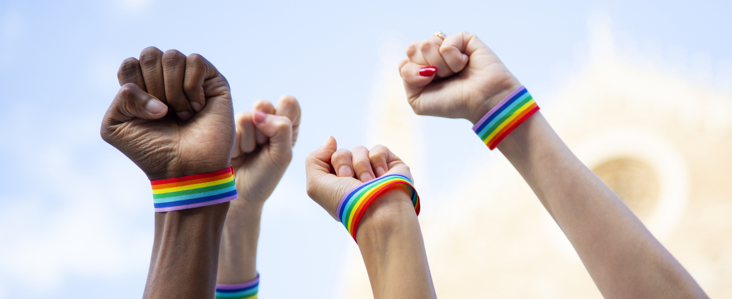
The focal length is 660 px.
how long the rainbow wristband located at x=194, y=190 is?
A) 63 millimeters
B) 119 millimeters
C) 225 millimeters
A
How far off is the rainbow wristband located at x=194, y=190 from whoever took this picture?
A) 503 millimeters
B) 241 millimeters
A
